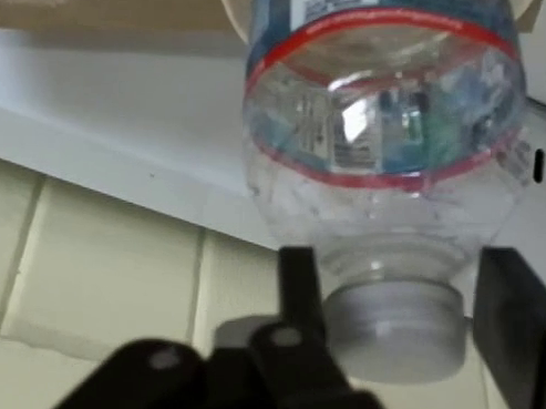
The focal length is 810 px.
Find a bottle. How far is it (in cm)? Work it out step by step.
Location: (382, 101)
Edges: (244, 113), (525, 101)
Size in the image = √((525 - 244)² + (113 - 101)²) = 281 px
True size ≈ 5.7 cm
Distance from the camera = focal length · true size / size in the image = 810 · 5.7 / 281 = 16.4 cm
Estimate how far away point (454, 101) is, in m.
0.157
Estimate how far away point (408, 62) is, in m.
0.158
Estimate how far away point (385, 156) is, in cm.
15.7
